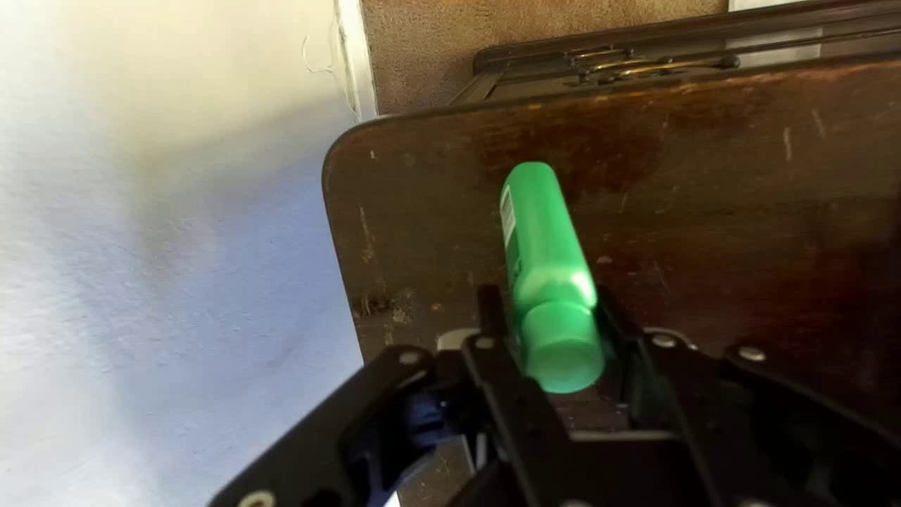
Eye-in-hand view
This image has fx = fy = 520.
**Width across the green bottle, please.**
2.5 centimeters

**How far off is the dark dresser from whoever took this picture?**
20.5 centimeters

